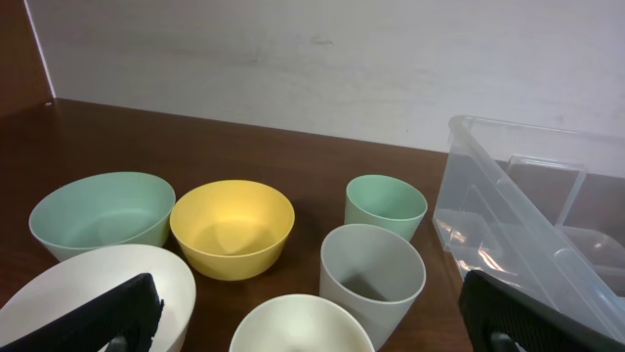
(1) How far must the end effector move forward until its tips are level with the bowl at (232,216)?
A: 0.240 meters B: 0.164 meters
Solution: A
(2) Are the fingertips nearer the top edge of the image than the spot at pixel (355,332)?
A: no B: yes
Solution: B
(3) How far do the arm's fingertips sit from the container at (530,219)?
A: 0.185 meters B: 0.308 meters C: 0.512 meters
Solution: A
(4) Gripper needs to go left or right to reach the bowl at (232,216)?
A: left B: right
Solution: A
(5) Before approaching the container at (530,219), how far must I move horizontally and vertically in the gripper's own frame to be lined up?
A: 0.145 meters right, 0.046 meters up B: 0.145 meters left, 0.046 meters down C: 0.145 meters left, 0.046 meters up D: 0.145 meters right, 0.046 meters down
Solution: D
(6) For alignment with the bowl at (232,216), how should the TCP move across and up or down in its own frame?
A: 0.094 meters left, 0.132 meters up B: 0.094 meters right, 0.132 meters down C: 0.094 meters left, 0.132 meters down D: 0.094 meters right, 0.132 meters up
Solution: C
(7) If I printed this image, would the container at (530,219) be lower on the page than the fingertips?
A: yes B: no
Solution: B
